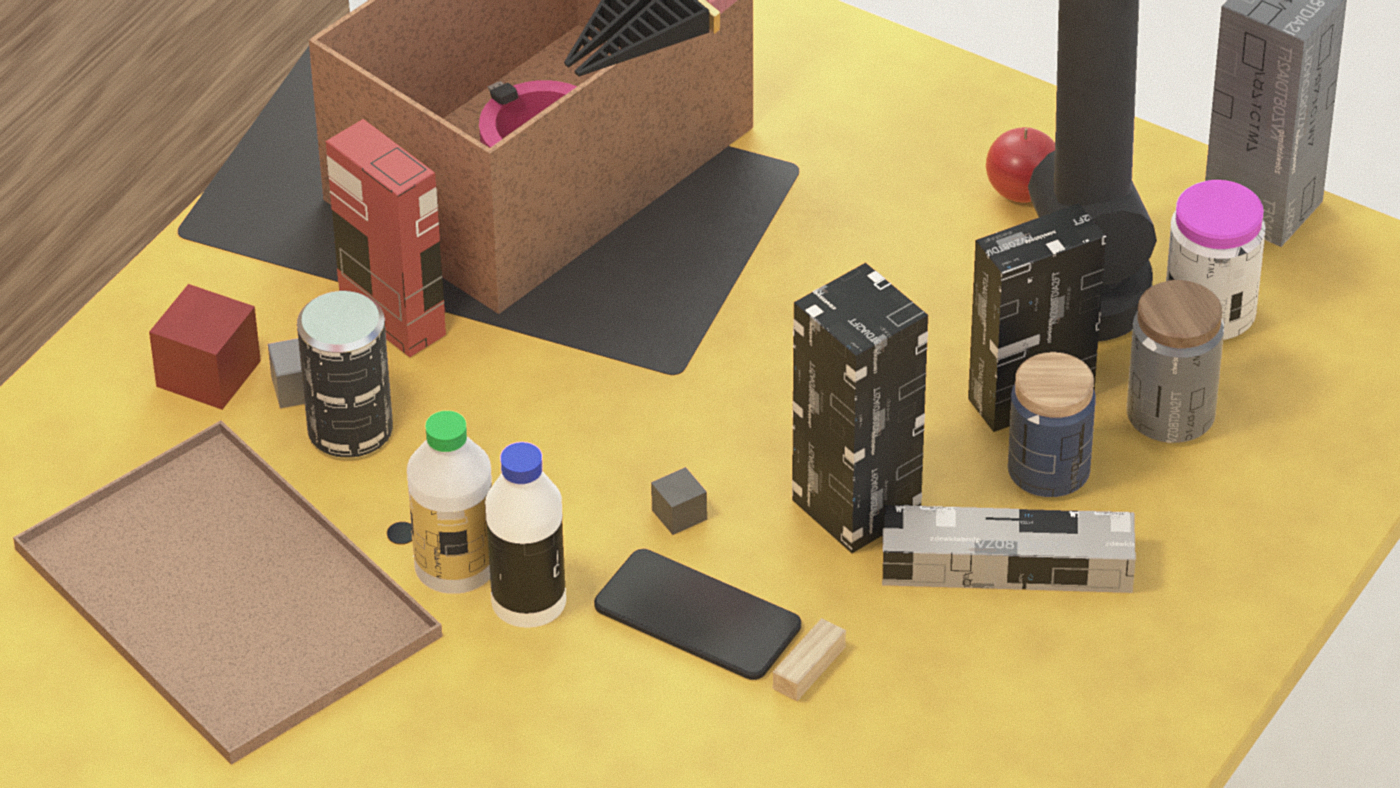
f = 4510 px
[request] Could you estimate how far point [196, 451] is from the camera? Answer in metres.
[reply] 3.46 metres
[request] What's the distance from my viewpoint to the box seen at [857, 404]? Answer in metres.
[reply] 3.27 metres
[request] What's the z-distance of the bottle seen at [449, 506] from the camera? Answer in metres.
[reply] 3.29 metres
[request] The bottle seen at [449, 506] from the box seen at [857, 404], distance? Answer in metres.
[reply] 0.31 metres
[request] At what distance from the camera does the jar seen at [1051, 425] appear? Answer in metres.
[reply] 3.36 metres
[request] The jar seen at [1051, 425] is how far from point [406, 310]? Answer in metres.
[reply] 0.52 metres
[request] Can you estimate how far point [1338, 52] is from point [196, 451]? Answer in metres.
[reply] 0.94 metres
[request] What's the camera's distance to point [117, 528]? Answer in metres.
[reply] 3.40 metres
